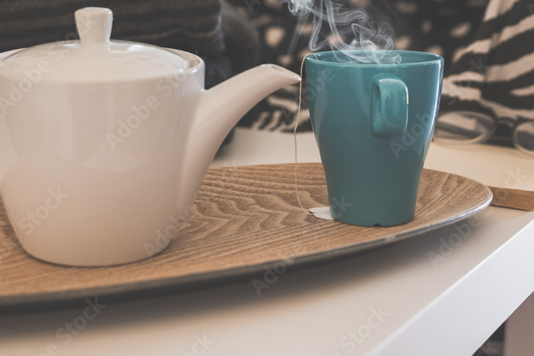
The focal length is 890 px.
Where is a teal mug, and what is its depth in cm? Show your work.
Position in the image: (373, 131)
Endpoints: (370, 224), (375, 64)
Span in pixels = √((375 − 370)² + (224 − 64)²) = 160 px
True span ≈ 11.0 cm
Depth = focal length × true span / span in pixels = 890 × 11.0 / 160 = 61.2 cm
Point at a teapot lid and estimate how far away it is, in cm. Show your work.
Position in the image: (96, 55)
Endpoints: (7, 56), (188, 61)
Span in pixels = √((188 − 7)² + (61 − 56)²) = 181 px
True span ≈ 11.0 cm
Depth = focal length × true span / span in pixels = 890 × 11.0 / 181 = 54.1 cm
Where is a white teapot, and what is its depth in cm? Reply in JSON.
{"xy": [92, 137], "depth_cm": 51.8}
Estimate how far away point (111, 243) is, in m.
0.535
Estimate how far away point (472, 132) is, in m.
0.894
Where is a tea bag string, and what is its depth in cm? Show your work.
Position in the image: (295, 138)
Endpoints: (303, 56), (303, 212)
Span in pixels = 212 − 56 = 156 px
True span ≈ 11.2 cm
Depth = focal length × true span / span in pixels = 890 × 11.2 / 156 = 63.9 cm
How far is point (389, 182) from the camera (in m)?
0.609
